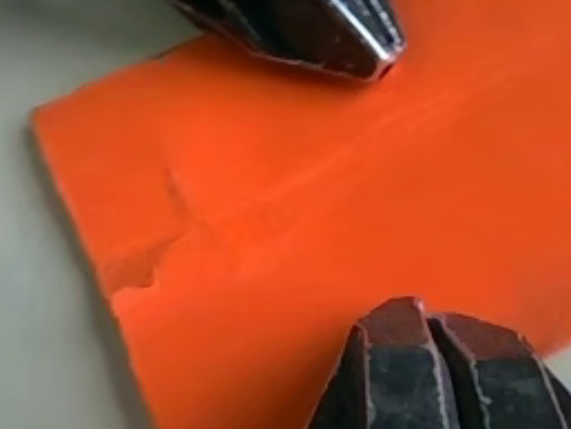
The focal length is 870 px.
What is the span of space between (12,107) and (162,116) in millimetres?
25

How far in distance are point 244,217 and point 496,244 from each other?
0.112ft

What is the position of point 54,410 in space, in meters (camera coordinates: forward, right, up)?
(0.111, -0.029, -0.024)

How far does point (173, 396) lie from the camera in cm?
10.9

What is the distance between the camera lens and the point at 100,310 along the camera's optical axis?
11.8cm

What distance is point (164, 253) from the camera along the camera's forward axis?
0.119m

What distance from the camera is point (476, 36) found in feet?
0.415

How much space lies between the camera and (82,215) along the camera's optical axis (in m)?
0.125

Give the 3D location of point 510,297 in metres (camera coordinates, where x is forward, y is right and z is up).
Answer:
(0.105, 0.028, -0.010)

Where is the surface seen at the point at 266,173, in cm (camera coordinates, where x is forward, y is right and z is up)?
(12.3, -0.2, 0.6)

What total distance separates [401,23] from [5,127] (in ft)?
0.206

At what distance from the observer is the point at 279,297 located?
11.2cm

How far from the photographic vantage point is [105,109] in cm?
13.5

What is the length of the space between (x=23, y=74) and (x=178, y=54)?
0.026m

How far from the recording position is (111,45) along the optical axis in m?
0.143

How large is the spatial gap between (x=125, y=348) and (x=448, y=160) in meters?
0.050

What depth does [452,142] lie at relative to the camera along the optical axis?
0.119 m
